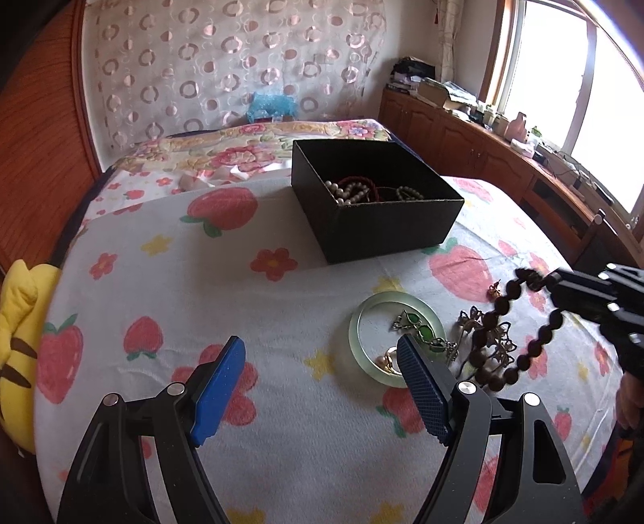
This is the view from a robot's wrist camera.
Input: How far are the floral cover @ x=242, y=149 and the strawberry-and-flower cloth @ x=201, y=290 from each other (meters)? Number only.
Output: 1.001
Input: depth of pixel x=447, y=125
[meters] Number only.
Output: 1.271
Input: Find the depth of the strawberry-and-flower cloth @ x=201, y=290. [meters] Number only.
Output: 0.169
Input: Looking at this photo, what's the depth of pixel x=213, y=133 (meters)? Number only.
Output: 1.046
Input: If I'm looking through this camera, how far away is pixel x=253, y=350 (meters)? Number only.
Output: 0.146
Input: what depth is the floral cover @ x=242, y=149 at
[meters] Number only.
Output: 0.955
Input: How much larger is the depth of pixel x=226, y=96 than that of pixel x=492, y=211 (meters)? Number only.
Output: 1.105
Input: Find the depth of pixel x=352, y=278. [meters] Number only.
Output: 0.191
